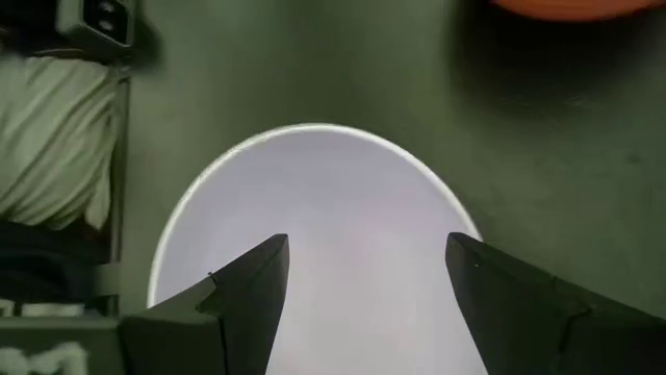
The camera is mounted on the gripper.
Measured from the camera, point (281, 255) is 93 millimetres away.
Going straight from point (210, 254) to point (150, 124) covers 160 millimetres.
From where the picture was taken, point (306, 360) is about 195 millimetres away.
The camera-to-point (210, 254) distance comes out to 180 millimetres.
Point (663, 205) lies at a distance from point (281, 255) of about 182 millimetres.
